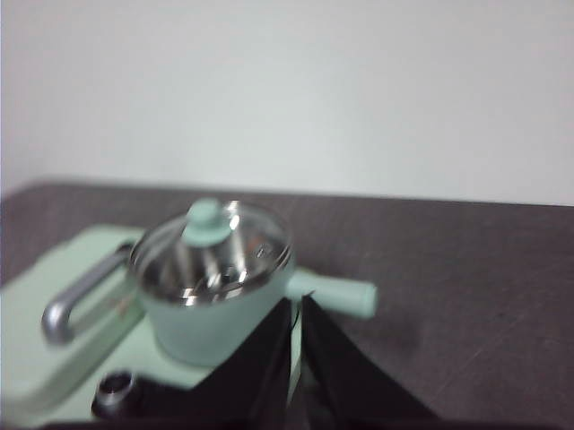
In the direction the gripper is pointing, how far off is the lid @ (216,253)?
1: 0.262 m 2: 0.137 m
1

How far sideways must you move the gripper to be aligned with the lid @ (216,253)?
1: left: 0.079 m 2: right: 0.079 m
1

